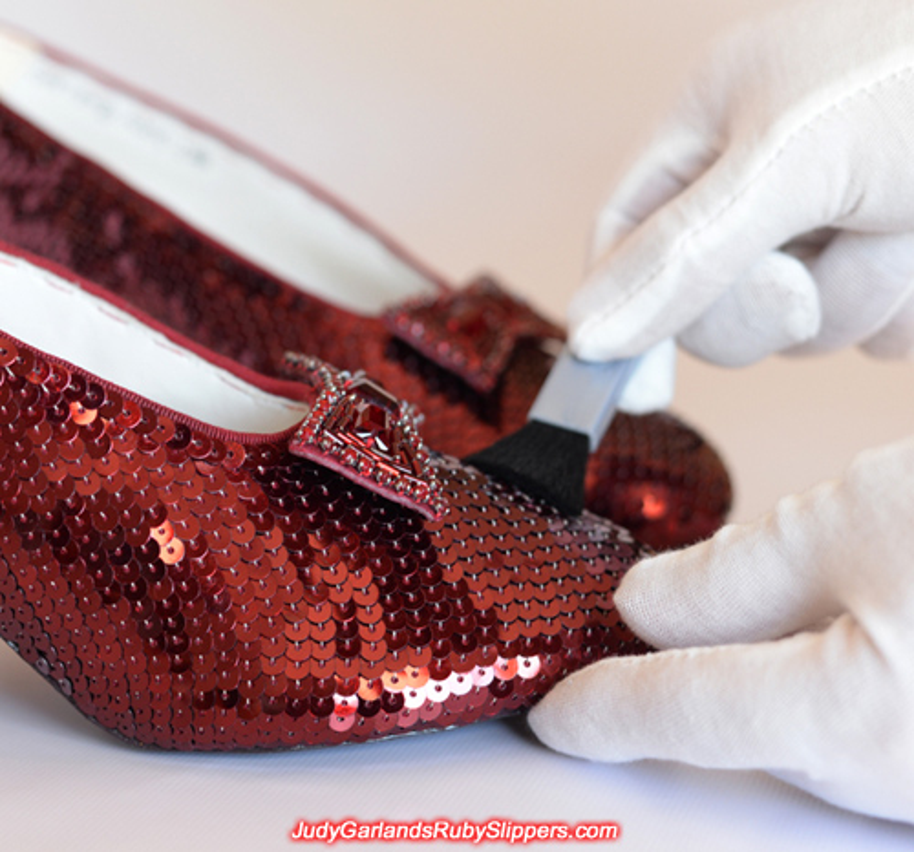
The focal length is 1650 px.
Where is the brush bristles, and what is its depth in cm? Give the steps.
Location: (540, 463)
Opposite edges: (470, 456), (584, 476)
Apparent size = √((584 − 470)² + (476 − 456)²) = 116 px
Physical size ≈ 2.3 cm
Depth = focal length × physical size ÷ apparent size = 1650 × 2.3 ÷ 116 = 32.7 cm
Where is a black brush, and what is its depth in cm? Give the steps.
Location: (560, 432)
Opposite edges: (520, 487), (613, 361)
Apparent size = √((613 − 520)² + (487 − 361)²) = 157 px
Physical size ≈ 3.3 cm
Depth = focal length × physical size ÷ apparent size = 1650 × 3.3 ÷ 157 = 34.7 cm
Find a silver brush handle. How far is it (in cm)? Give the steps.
Location: (582, 395)
Opposite edges: (529, 419), (640, 361)
Apparent size = √((640 − 529)² + (419 − 361)²) = 125 px
Physical size ≈ 2.7 cm
Depth = focal length × physical size ÷ apparent size = 1650 × 2.7 ÷ 125 = 35.6 cm
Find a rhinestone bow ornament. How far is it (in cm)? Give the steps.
Location: (366, 436)
Opposite edges: (286, 359), (443, 511)
Apparent size = √((443 − 286)² + (511 − 359)²) = 219 px
Physical size ≈ 3.9 cm
Depth = focal length × physical size ÷ apparent size = 1650 × 3.9 ÷ 219 = 29.4 cm
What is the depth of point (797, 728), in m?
0.258
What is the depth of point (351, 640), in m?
0.286
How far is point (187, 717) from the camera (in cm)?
28.4
